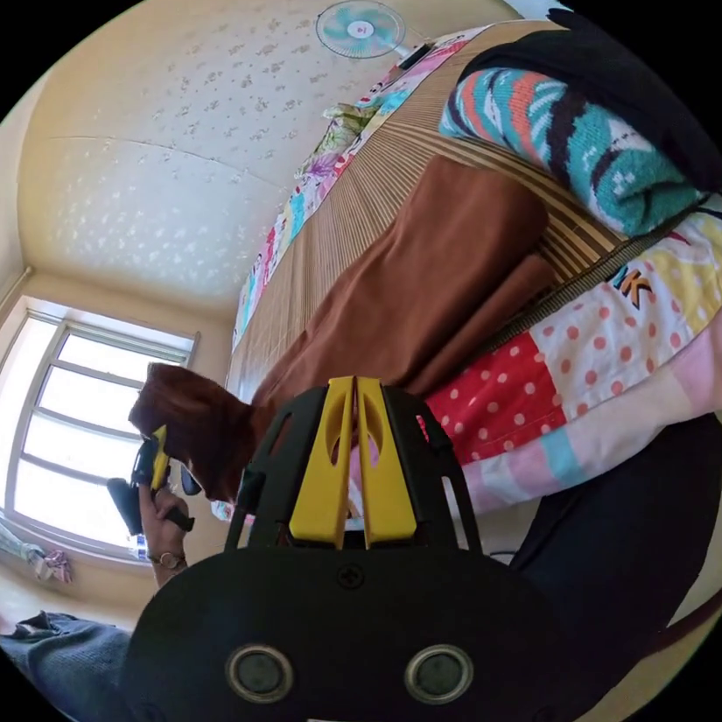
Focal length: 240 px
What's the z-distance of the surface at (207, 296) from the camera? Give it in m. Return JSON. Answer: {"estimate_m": 2.11}
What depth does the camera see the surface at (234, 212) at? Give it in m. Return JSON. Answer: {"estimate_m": 1.56}
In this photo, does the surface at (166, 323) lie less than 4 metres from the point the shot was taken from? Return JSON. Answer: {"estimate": true}
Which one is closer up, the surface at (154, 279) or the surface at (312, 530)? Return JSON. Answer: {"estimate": "surface at (312, 530)"}
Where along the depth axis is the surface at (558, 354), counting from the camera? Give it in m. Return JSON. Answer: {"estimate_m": 0.15}
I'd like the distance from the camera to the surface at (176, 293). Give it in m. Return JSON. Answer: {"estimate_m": 1.99}
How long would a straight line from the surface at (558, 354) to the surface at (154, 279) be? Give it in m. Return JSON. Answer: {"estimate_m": 2.79}
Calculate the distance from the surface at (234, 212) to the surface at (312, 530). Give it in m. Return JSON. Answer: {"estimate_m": 2.14}
